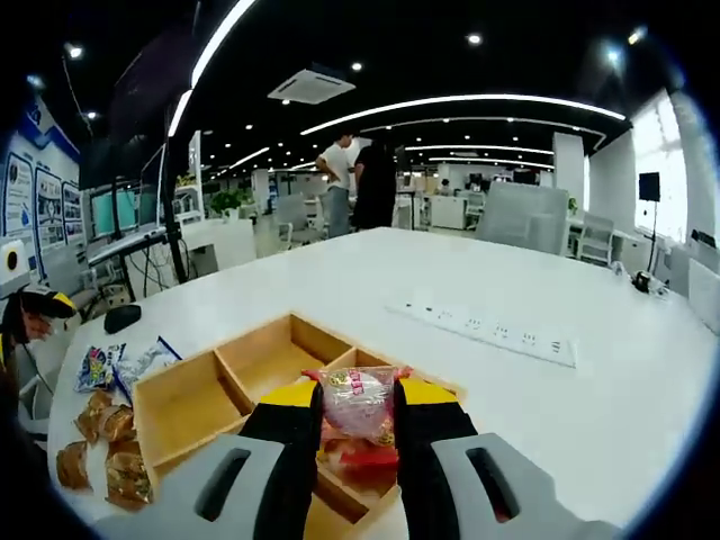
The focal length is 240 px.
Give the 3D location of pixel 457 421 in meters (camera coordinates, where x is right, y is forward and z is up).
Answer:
(0.035, 0.067, -0.052)

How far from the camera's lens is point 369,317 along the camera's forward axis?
339mm

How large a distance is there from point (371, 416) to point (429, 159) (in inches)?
230.48

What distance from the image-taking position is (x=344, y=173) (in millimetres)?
2793

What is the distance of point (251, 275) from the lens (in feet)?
1.752

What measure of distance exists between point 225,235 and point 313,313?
1.754 meters

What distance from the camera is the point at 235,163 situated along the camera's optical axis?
4.656m

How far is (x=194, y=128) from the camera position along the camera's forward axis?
3.190 meters

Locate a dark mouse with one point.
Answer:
[122, 317]

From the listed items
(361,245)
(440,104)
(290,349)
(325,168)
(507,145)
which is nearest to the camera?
(290,349)

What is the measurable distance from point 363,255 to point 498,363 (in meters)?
0.473

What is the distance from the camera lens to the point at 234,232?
1.775 meters

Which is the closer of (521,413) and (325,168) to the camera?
(521,413)

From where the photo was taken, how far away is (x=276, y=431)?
6.2 centimetres

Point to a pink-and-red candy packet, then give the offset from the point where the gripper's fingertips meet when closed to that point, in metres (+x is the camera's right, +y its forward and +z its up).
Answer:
[354,407], offset (-0.013, -0.034, -0.004)

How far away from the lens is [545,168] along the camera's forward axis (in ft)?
13.854

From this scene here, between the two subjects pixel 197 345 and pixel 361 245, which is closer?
pixel 197 345

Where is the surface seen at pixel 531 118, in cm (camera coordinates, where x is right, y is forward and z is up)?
(347.3, 300.2, 312.1)

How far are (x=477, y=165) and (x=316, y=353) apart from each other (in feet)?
19.742

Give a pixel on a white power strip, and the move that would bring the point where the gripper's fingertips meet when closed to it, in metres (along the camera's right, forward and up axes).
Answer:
[484, 329], offset (0.161, 0.159, -0.020)
